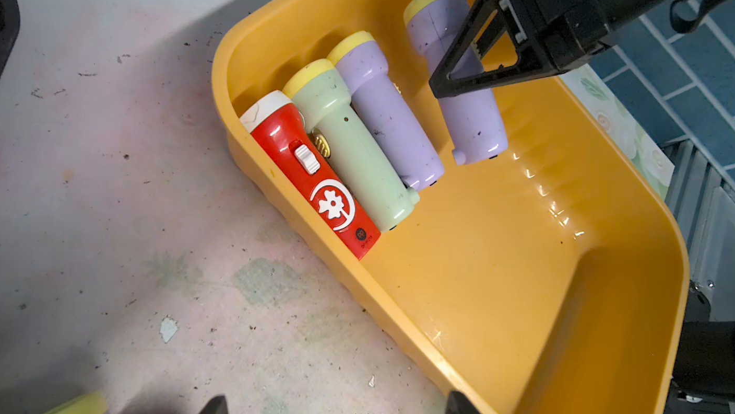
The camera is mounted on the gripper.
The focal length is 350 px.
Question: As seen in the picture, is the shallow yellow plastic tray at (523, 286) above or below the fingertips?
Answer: above

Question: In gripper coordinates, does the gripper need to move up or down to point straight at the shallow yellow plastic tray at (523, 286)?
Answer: down

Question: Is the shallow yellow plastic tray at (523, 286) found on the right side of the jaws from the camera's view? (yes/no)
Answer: yes

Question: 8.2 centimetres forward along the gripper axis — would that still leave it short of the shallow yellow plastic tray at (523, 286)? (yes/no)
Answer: yes

